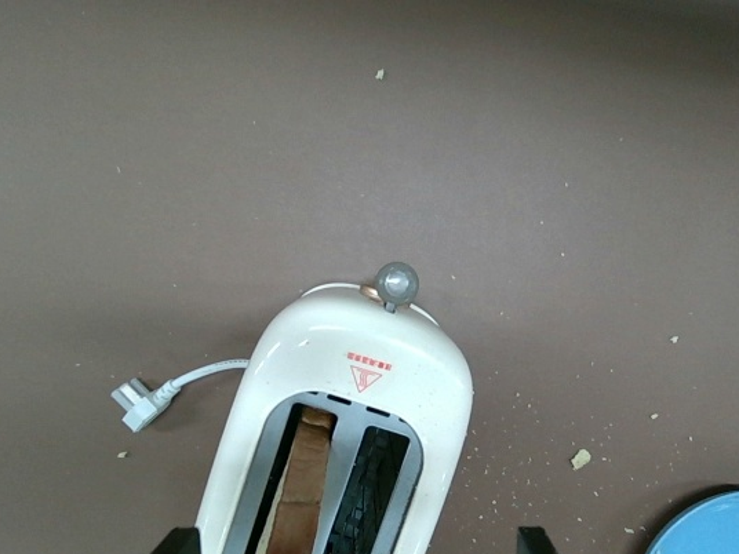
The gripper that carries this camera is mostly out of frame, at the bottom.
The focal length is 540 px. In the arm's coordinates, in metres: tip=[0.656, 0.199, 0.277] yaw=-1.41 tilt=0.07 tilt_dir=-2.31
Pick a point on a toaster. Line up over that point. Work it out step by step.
Toaster: pixel (363, 372)
Going straight down, the gripper lands at: (365, 419)
Error right in the picture ~ 0.000 m
Error up in the picture ~ 0.026 m
Picture right, in the arm's axes = (cos(yaw), sin(yaw)) = (cos(-1.41), sin(-1.41)) = (0.160, -0.987)
Picture up, in the arm's axes = (-sin(yaw), cos(yaw)) = (0.987, 0.160)
Move = error right * picture right + error up * picture up = 0.000 * (0.160, -0.987) + 0.026 * (0.987, 0.160) = (0.026, 0.004) m
New position = tip + move = (0.656, 0.199) + (0.026, 0.004) = (0.682, 0.203) m
Length of the move = sqrt(0.026**2 + 0.004**2) = 0.026 m
Already lined up (within 0.02 m)? 0.026 >= 0.02, so no
